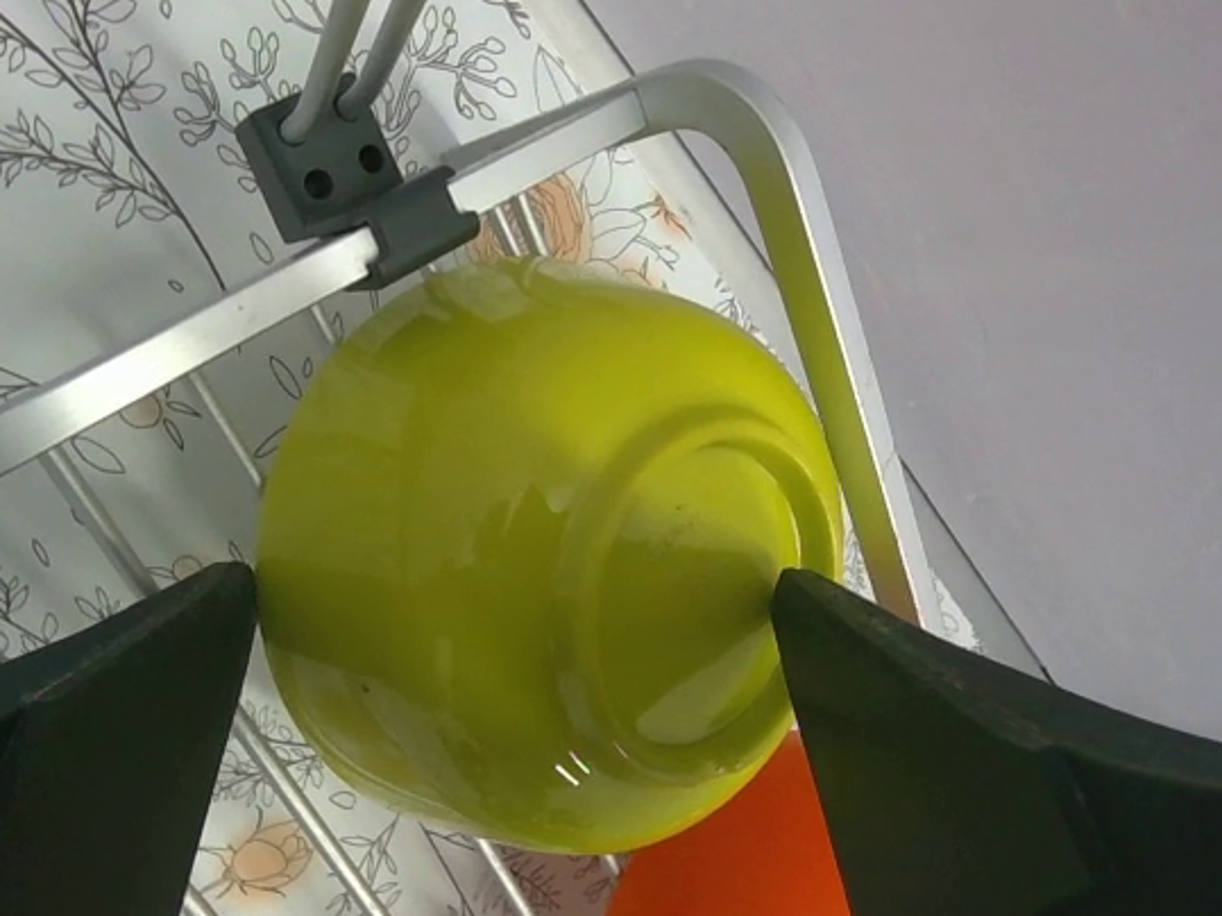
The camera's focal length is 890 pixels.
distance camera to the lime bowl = 12cm
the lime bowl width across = 8cm
